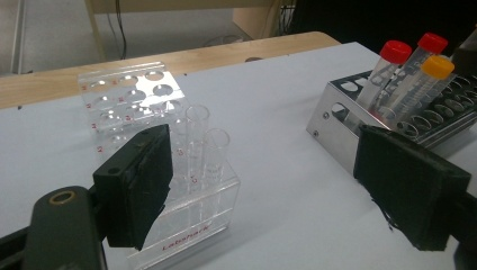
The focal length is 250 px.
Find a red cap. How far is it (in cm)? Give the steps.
Location: (396, 50)
Edge pixels: (384, 46), (407, 57)
Apparent span = √((407 - 384)² + (57 - 46)²) = 25 px
Real span ≈ 2.1 cm
Distance from the camera = focal length · real span / apparent span = 250 · 2.1 / 25 = 21.0 cm
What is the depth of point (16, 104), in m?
0.305
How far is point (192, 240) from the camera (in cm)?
19.2
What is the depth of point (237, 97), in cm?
34.2
